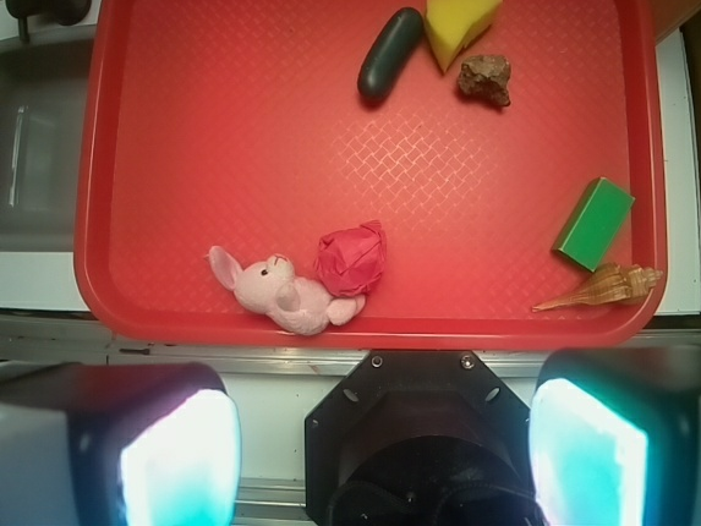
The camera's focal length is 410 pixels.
**Question:** How wide is the pickle at column 388, row 54 from the gripper's point of view (mm)? Use a full sentence.
**Answer:** For the pickle at column 388, row 54, the width is 27 millimeters.

**Question:** Measure the pickle at column 388, row 54 for me, longest side. Measure in mm. Use a full sentence.
**Answer:** The true length of the pickle at column 388, row 54, not its pixel size, is 74 millimeters.

**Question:** Please determine how far apart the tray at column 222, row 122 and the pickle at column 388, row 54 are. Measure in mm. Use a full sentence.
**Answer:** The real-world distance between the tray at column 222, row 122 and the pickle at column 388, row 54 is approximately 128 millimeters.

